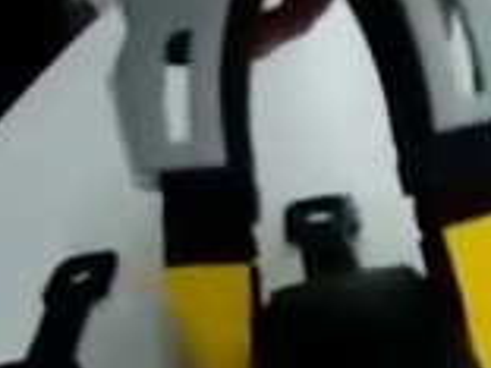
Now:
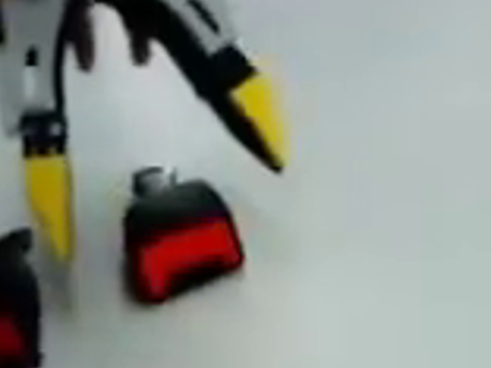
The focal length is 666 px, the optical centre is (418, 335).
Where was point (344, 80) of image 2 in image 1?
out of view
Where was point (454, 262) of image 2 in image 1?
out of view
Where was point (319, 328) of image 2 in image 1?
out of view
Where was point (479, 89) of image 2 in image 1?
out of view
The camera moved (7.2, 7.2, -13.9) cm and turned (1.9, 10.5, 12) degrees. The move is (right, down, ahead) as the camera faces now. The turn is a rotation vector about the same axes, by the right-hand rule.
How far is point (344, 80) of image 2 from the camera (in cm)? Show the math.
In image 1: out of view, so can't triangulate
Estimated depth: about 50.7 cm
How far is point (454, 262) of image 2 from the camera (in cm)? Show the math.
In image 1: out of view, so can't triangulate
Estimated depth: about 28.2 cm
